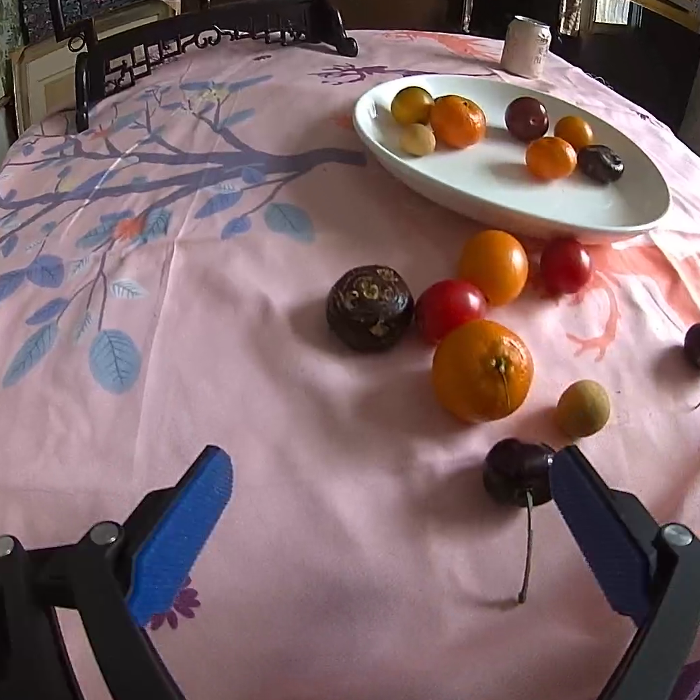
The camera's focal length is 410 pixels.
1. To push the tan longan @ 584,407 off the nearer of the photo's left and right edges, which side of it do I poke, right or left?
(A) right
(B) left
B
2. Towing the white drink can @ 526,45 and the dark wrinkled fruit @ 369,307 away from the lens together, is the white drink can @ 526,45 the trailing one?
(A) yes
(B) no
B
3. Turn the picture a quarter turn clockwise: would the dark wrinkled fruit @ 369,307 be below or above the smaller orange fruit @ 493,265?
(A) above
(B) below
A
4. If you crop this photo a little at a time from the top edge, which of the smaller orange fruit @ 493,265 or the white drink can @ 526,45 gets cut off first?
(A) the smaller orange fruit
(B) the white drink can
B
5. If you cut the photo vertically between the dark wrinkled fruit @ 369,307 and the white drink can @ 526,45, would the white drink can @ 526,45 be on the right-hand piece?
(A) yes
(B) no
A
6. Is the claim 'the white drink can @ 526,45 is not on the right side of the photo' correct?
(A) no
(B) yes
A
